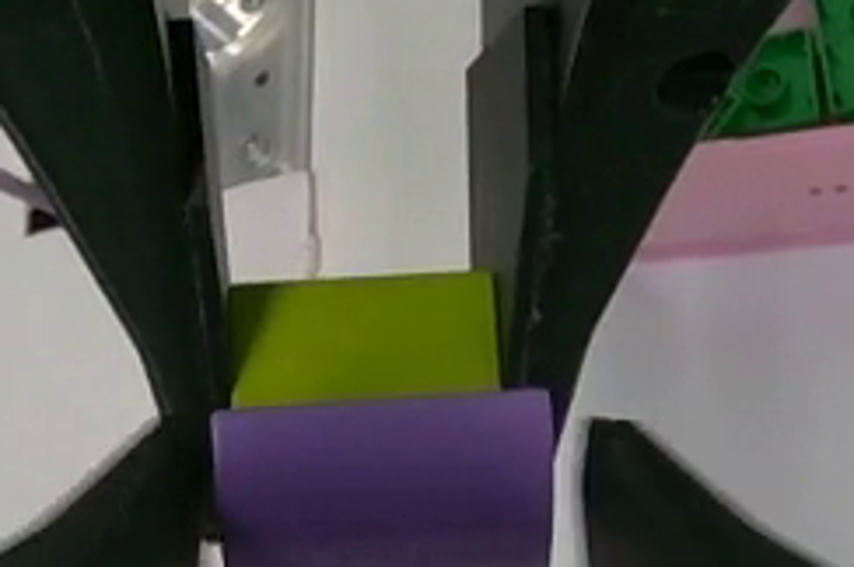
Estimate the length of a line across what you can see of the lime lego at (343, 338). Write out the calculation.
Actual size ≈ 3.1 cm
Opposite edges: (235, 346), (497, 329)
Apparent size = √((497 - 235)² + (346 - 329)²) = 263 px
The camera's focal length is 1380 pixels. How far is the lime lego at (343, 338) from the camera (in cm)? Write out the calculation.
Depth = focal length × actual size / apparent size = 1380 × 3.1 / 263 = 16.3 cm
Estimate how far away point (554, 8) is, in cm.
13.5
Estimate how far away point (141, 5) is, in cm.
11.6
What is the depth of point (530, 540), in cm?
13.1
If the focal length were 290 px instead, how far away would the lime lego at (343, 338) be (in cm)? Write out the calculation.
Depth = focal length × actual size / apparent size = 290 × 3.1 / 263 = 3.4 cm
